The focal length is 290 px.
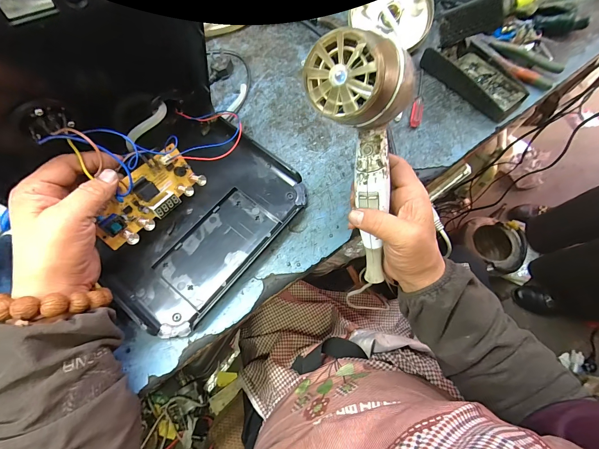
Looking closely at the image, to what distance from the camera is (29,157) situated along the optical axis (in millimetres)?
296

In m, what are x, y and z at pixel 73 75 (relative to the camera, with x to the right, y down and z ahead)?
(-0.235, -0.155, 0.303)

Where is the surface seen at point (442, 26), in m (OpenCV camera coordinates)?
(0.218, -0.301, 0.443)

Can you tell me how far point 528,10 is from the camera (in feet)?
1.183

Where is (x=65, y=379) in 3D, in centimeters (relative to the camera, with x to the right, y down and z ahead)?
(-19.3, 12.8, 24.0)

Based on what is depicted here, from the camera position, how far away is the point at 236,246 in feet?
1.199

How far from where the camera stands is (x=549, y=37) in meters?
0.524

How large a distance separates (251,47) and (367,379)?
1.798ft

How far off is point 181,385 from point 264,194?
926mm

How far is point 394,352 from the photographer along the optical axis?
0.455 m

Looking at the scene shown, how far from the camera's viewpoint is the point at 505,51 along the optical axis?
1.622 ft

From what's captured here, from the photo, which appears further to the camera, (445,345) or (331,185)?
(331,185)

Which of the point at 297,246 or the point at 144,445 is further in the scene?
the point at 144,445

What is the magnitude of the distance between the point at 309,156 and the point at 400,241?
0.202 m

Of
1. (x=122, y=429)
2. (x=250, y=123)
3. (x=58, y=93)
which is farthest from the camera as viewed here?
(x=250, y=123)

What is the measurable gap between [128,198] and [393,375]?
38.1 cm

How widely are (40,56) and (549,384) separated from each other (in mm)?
597

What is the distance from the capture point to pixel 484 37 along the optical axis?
1.642ft

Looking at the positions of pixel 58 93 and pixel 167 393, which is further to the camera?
pixel 167 393

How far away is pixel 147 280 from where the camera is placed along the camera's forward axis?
1.130 ft

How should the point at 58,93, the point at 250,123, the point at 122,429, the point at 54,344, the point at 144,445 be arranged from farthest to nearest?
the point at 144,445
the point at 250,123
the point at 58,93
the point at 122,429
the point at 54,344

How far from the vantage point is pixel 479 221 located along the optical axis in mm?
1094

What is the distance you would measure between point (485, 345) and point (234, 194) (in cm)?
34.2
